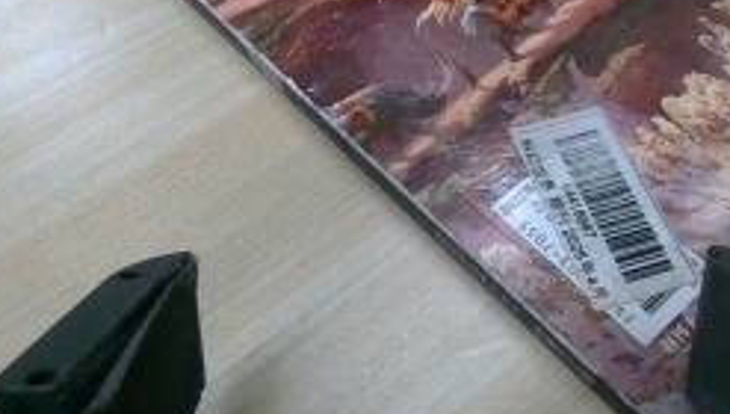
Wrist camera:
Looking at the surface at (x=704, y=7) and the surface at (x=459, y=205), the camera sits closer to the surface at (x=459, y=205).
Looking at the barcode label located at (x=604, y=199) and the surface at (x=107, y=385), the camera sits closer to the surface at (x=107, y=385).
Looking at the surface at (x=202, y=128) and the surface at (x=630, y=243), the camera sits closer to the surface at (x=630, y=243).
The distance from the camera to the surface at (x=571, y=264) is 0.114 metres.
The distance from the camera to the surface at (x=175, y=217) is 0.132 metres.
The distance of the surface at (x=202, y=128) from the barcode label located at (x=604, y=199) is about 0.086 metres.
